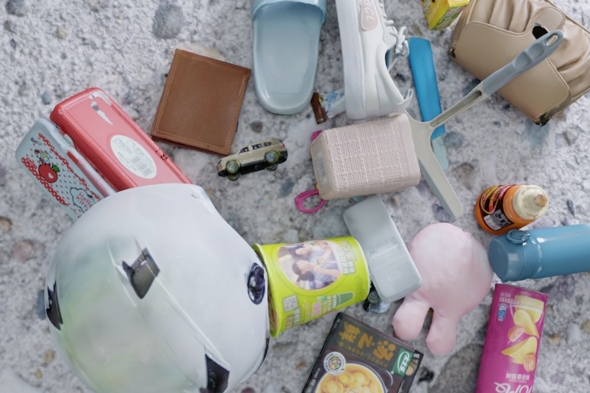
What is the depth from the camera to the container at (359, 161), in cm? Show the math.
Opposite edges: (313, 170), (415, 149)
Actual span parallel to the image plane ≈ 13.0 cm
Apparent span = sqrt((415 - 313)^2 + (170 - 149)^2) = 104 px
Focal length ≈ 670 px
Depth = focal length * actual span / apparent span = 670 * 13.0 / 104 = 83.8 cm
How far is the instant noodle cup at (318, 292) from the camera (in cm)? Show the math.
Opposite edges: (268, 291), (368, 271)
Actual span parallel to the image plane ≈ 12.3 cm
Apparent span = sqrt((368 - 268)^2 + (291 - 271)^2) = 102 px
Depth = focal length * actual span / apparent span = 670 * 12.3 / 102 = 80.8 cm
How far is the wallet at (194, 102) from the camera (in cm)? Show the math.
Opposite edges: (214, 58), (188, 148)
Actual span parallel to the image plane ≈ 11.8 cm
Apparent span = sqrt((214 - 188)^2 + (148 - 58)^2) = 94 px
Depth = focal length * actual span / apparent span = 670 * 11.8 / 94 = 84.1 cm
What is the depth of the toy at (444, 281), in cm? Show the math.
Opposite edges: (459, 227), (404, 340)
Actual span parallel to the image plane ≈ 16.0 cm
Apparent span = sqrt((459 - 404)^2 + (340 - 227)^2) = 126 px
Depth = focal length * actual span / apparent span = 670 * 16.0 / 126 = 85.1 cm
